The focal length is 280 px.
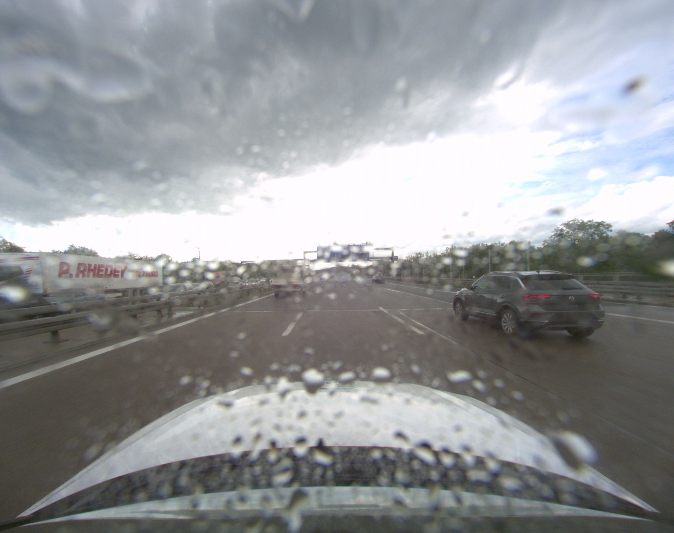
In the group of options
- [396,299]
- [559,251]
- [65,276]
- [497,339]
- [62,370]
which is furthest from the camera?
[559,251]

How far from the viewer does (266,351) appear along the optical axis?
218 inches

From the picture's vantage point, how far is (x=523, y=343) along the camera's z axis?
598 centimetres

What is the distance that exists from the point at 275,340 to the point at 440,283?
38.2m

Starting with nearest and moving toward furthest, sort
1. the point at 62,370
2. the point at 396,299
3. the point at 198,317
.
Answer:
1. the point at 62,370
2. the point at 198,317
3. the point at 396,299

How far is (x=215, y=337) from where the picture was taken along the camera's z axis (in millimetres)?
6871

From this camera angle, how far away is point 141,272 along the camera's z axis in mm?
28730

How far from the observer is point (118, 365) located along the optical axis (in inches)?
185

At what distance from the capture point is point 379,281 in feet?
163

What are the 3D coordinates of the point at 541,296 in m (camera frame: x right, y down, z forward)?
(3.99, 0.59, 5.69)

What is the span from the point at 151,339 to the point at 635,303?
747 inches

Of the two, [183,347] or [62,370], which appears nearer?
[62,370]

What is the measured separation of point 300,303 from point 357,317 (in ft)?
19.3

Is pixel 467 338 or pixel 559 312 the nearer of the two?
pixel 559 312

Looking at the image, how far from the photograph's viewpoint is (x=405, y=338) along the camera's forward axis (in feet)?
21.8

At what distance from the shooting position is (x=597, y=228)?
56.3 metres

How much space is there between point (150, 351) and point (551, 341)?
25.6 ft

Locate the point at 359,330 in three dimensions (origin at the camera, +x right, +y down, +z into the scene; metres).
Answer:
(0.58, 1.65, 7.39)

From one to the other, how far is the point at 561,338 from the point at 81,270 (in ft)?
95.0

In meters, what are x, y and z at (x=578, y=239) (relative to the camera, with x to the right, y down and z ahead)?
(47.03, -5.08, 57.39)

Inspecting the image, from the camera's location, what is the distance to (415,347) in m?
5.74

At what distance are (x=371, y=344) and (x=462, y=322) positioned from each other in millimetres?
3934

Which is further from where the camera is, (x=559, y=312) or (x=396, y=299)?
(x=396, y=299)
